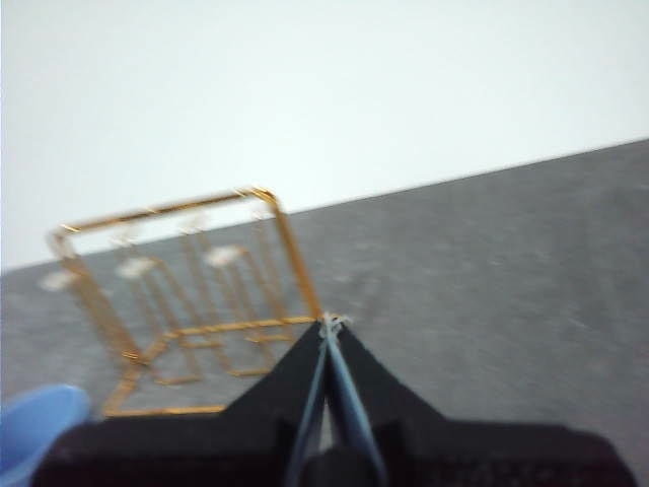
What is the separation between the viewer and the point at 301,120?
29.66 inches

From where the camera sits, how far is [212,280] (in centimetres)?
66.3

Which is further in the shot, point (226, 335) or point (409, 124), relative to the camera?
point (409, 124)

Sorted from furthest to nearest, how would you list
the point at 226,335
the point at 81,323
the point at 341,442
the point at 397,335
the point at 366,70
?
the point at 366,70
the point at 81,323
the point at 226,335
the point at 397,335
the point at 341,442

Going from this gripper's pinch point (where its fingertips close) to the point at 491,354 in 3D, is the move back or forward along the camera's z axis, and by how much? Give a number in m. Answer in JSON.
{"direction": "forward", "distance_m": 0.243}

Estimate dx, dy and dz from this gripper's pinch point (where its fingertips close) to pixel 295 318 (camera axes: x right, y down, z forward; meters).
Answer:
(-0.041, 0.058, 0.371)

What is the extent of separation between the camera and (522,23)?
64.9 cm

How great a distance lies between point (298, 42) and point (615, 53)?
455mm

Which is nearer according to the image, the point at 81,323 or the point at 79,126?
the point at 81,323

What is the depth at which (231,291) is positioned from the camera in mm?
612

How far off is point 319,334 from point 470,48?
2.187ft

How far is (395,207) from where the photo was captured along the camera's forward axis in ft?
2.350

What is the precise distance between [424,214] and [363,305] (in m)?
0.225

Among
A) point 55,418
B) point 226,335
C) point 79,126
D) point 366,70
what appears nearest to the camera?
point 55,418

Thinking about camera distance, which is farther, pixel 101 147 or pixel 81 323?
pixel 101 147

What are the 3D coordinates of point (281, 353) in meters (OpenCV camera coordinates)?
(-0.052, 0.112, 0.460)

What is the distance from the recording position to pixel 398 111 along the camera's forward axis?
725 mm

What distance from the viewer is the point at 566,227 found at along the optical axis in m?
0.522

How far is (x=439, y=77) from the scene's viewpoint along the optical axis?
695 mm

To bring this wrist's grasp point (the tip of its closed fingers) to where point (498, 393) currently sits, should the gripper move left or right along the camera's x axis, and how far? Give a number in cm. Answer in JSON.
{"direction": "right", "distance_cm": 12.3}

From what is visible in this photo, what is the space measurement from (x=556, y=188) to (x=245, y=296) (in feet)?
1.441

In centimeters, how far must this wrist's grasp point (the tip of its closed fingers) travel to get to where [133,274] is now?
28.5

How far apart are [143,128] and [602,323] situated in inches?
29.09

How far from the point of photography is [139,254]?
0.856 meters

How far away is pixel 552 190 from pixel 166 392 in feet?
1.751

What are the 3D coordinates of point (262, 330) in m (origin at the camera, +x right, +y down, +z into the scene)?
(-0.078, 0.098, 0.508)

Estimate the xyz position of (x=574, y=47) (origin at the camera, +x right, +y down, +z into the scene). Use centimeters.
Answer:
(34.3, -27.7, 65.1)
